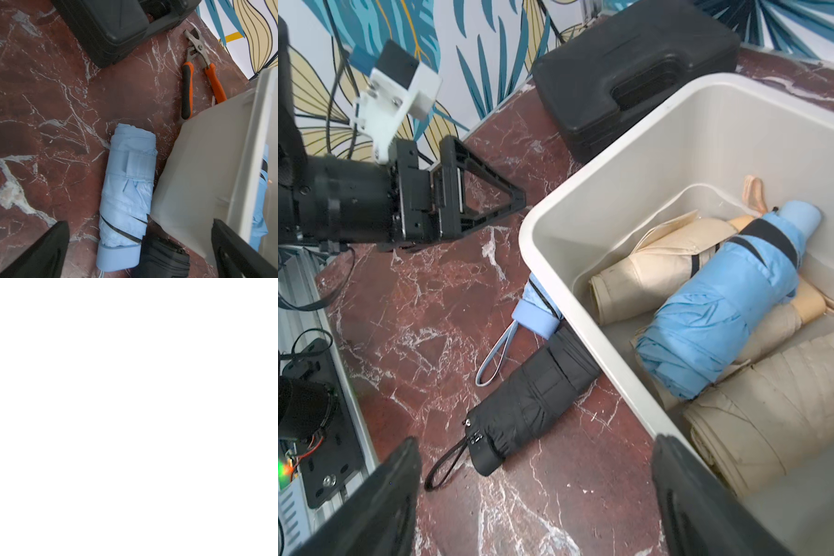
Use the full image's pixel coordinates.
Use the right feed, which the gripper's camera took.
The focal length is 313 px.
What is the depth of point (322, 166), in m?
0.202
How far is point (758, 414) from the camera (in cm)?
22.8
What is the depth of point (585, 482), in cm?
28.8
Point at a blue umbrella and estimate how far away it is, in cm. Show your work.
Position in the image: (722, 307)
Edges: (655, 378), (816, 207)
Size in the image = √((816 − 655)² + (378 − 207)²) = 235 px
Actual size ≈ 17.2 cm
Distance = focal length × actual size / size in the image = 313 × 17.2 / 235 = 22.9 cm
